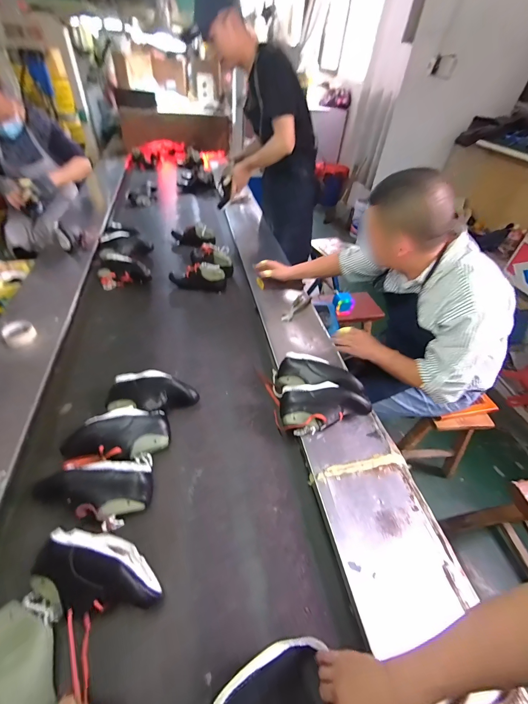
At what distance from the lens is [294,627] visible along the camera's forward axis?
54.9cm

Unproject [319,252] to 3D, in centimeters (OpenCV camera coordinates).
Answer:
(37.1, -66.1, 198.2)

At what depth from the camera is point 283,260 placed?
1525 mm

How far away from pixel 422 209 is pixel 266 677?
3.128 ft

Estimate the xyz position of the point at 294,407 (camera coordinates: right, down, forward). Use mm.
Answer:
(84, 152, 817)

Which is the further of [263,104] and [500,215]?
[500,215]

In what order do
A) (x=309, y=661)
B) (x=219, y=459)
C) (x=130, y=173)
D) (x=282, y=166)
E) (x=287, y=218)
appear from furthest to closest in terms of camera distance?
(x=130, y=173) → (x=287, y=218) → (x=282, y=166) → (x=219, y=459) → (x=309, y=661)

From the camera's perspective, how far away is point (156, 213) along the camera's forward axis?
183.2 cm

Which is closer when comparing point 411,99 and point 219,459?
point 219,459

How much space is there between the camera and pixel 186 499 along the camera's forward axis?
701 mm

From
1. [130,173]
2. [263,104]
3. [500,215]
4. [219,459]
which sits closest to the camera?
[219,459]

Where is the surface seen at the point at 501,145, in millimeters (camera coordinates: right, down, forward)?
(1293, -1124, 1631)

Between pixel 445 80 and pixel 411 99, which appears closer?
pixel 445 80

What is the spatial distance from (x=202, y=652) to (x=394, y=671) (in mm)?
324

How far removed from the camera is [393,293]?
954mm

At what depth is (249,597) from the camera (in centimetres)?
57.8

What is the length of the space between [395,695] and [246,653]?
0.844ft

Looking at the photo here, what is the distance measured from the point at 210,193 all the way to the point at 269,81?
1.053 m

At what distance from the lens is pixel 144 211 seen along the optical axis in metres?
1.845

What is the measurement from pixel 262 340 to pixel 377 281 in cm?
44.3

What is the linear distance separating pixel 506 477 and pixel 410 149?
2.087 m

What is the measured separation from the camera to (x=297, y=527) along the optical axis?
2.199 ft

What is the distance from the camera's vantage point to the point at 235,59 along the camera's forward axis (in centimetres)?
122.5
